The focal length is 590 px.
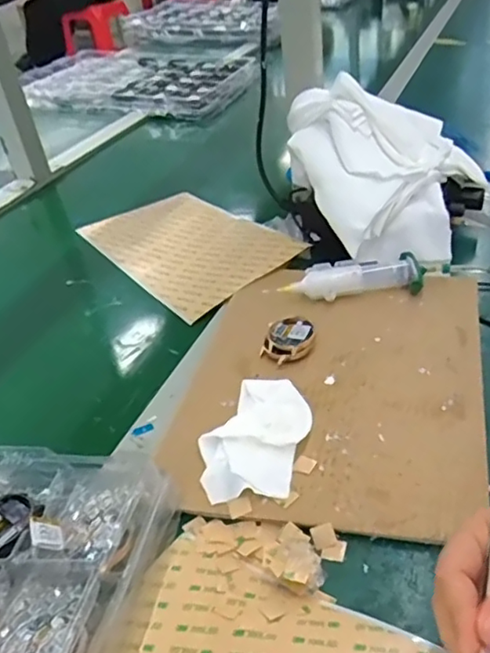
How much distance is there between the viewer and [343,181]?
644 mm

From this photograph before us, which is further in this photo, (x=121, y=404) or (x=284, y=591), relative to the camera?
(x=121, y=404)

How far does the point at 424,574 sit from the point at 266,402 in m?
0.187

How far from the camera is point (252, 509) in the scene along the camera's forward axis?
40.8cm

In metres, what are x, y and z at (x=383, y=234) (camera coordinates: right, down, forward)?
(0.152, -0.096, 0.626)

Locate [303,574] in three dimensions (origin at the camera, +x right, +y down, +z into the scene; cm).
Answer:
(3.9, 15.6, 35.7)

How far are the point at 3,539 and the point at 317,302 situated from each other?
1.134 feet

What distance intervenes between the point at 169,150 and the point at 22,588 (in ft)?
3.415

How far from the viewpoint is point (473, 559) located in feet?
0.912

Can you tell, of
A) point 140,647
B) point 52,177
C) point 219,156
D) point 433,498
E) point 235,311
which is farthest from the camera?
point 219,156

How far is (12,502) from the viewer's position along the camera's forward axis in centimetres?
40.4

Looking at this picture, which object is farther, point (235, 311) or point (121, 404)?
point (235, 311)

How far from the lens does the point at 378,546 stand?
14.99 inches

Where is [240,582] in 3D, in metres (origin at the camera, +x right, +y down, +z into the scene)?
(-0.001, 0.164, 0.368)

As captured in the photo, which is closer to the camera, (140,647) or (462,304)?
(140,647)

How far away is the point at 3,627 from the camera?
337 millimetres

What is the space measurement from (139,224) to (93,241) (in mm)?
66

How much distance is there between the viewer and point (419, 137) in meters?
0.673

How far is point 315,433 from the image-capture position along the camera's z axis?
17.93 inches

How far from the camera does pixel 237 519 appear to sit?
408 mm

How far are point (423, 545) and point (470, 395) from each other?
0.150 meters

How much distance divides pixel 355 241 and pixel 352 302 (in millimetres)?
69

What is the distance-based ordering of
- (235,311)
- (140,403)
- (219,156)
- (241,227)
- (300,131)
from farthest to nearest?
(219,156) → (241,227) → (300,131) → (235,311) → (140,403)
